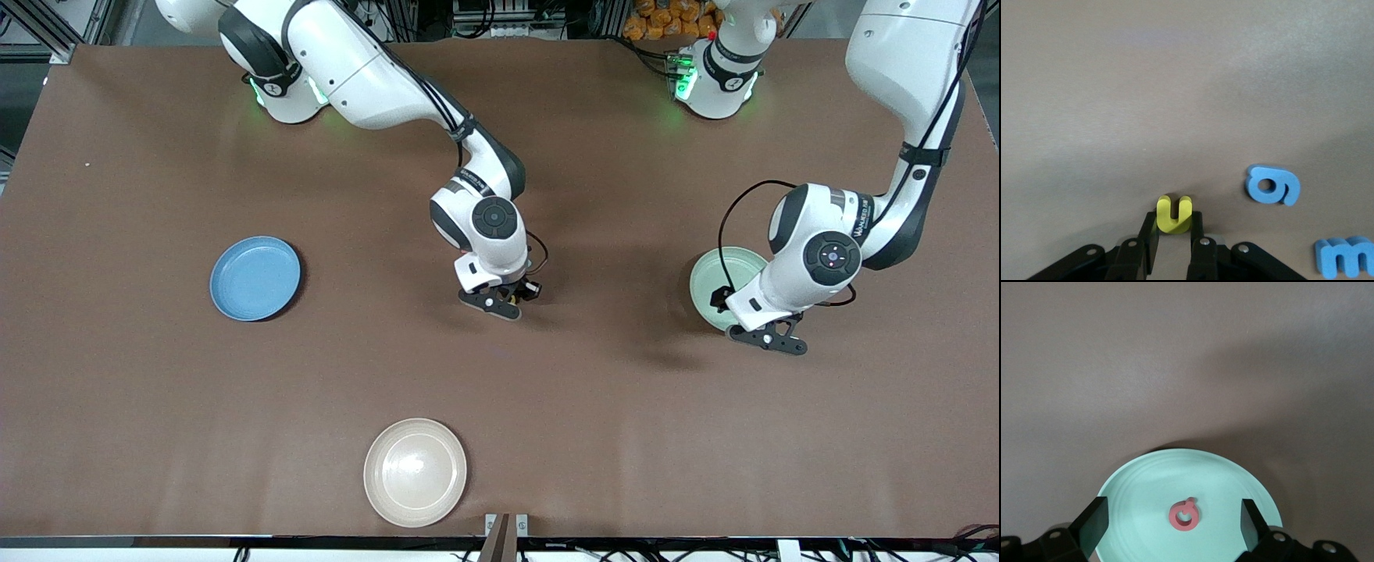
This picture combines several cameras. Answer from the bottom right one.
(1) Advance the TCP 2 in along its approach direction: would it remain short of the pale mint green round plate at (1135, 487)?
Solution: yes
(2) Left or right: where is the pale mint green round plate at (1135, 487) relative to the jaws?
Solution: left
